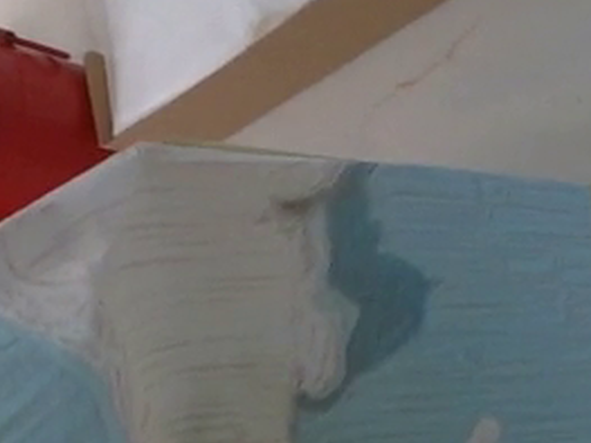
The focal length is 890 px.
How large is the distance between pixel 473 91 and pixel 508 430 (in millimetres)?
253

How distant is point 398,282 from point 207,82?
0.954 ft

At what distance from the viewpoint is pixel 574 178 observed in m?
0.344

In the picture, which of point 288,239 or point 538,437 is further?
point 538,437

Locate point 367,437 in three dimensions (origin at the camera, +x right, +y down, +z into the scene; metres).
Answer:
(0.009, 0.029, 0.123)

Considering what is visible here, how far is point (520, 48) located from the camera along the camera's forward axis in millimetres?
363

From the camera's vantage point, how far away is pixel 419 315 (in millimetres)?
130

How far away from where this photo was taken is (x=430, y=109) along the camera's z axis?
38.6cm

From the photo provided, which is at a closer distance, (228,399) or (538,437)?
(228,399)

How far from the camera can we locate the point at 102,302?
87mm

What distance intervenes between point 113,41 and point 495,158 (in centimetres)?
21.0

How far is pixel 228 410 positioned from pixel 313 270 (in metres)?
0.022

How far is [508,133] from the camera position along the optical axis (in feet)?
1.187

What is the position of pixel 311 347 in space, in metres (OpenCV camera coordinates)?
(0.002, 0.016, 0.118)

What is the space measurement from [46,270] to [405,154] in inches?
12.49

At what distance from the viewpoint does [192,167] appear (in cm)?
10.6

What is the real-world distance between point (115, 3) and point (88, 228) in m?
0.395

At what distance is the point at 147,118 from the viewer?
0.424m

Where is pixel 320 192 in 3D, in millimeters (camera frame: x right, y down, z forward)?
(3, -4, 122)

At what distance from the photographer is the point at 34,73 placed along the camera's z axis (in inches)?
16.73
